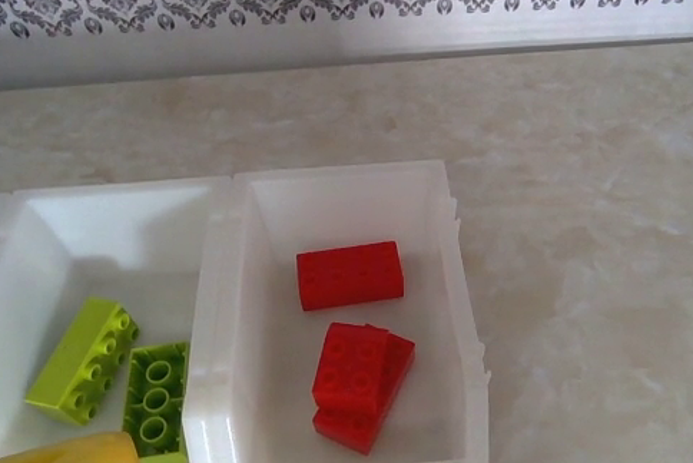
Input: Please report the distance between the lens and the lime green lego at 69,389.
[1] 28.9 centimetres [2] 16.4 centimetres
Output: [1] 28.9 centimetres
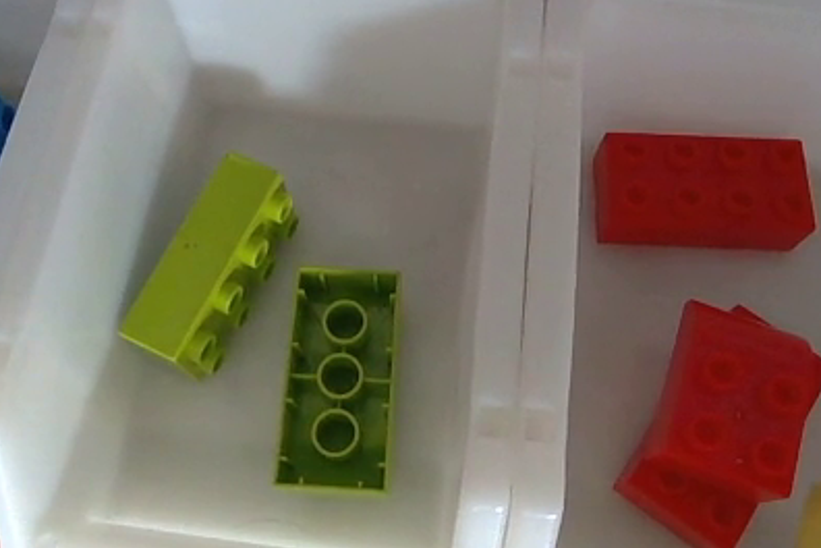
Input: Please report the distance between the lens and the lime green lego at 187,312.
[1] 15.5 centimetres [2] 23.1 centimetres [3] 34.3 centimetres
Output: [2] 23.1 centimetres
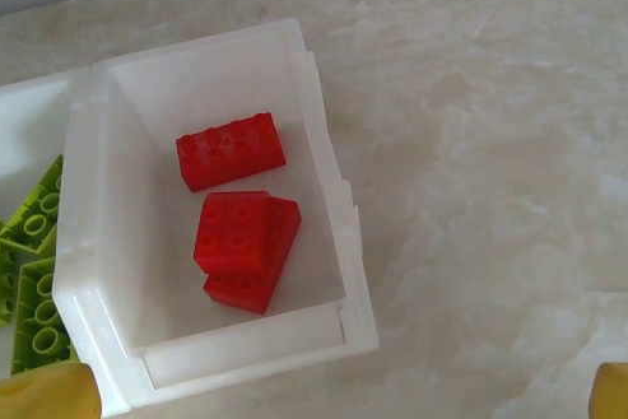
Input: Please report the distance between the lens and the red lego at 233,150.
[1] 15.2 centimetres [2] 31.2 centimetres
Output: [2] 31.2 centimetres
